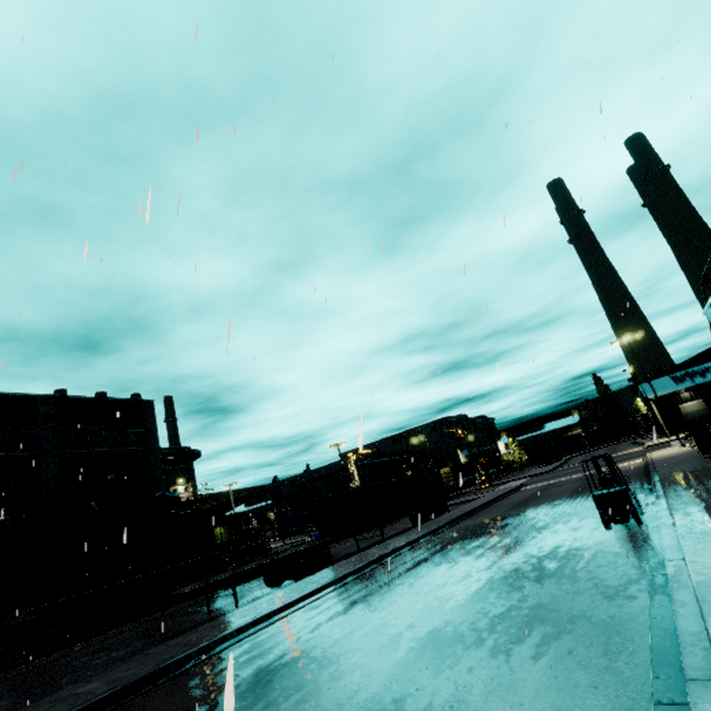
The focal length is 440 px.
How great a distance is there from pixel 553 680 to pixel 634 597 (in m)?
3.33

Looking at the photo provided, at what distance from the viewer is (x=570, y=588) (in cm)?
1004

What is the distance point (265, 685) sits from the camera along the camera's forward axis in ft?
28.5

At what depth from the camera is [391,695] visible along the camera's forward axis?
6.95m

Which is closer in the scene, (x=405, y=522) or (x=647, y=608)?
(x=647, y=608)

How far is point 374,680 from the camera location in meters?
7.69

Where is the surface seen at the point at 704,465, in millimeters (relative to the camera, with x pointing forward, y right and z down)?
(22576, 16630, 5376)

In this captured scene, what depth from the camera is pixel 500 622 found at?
29.5 ft

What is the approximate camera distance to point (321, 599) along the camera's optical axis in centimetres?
1593

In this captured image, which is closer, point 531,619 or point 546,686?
point 546,686

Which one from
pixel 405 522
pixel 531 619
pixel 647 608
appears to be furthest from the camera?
pixel 405 522

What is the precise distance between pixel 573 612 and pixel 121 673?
11.5m

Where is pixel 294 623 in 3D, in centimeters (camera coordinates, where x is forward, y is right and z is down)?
(1325, -193, 819)

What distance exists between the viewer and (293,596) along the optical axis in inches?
645

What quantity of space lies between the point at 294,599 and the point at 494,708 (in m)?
11.3

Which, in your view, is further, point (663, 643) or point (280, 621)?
point (280, 621)

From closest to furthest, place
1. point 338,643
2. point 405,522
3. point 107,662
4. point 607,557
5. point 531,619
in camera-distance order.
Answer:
point 531,619 < point 338,643 < point 607,557 < point 107,662 < point 405,522

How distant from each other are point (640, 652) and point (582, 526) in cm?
1145

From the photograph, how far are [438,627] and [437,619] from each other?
2.02 ft

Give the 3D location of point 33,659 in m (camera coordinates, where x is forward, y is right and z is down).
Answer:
(16.88, -13.14, 12.40)

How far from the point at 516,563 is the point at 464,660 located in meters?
6.87

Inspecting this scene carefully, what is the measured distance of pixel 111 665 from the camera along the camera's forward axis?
1501 cm

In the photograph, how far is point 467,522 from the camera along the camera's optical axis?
28226mm
